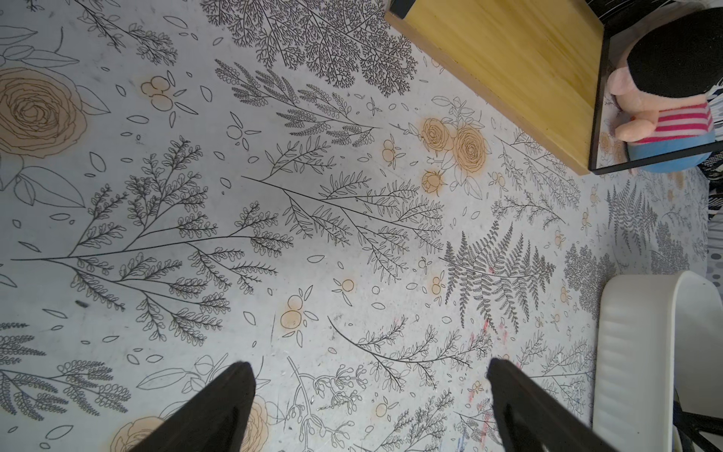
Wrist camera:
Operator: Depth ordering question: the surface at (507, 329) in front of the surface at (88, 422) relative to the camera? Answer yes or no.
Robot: no
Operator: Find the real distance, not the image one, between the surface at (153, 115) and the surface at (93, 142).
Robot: roughly 2.9cm
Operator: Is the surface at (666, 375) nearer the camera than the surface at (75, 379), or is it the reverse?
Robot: the surface at (75, 379)
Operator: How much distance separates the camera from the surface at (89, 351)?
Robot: roughly 12.1cm
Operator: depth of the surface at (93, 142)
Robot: roughly 12.5cm
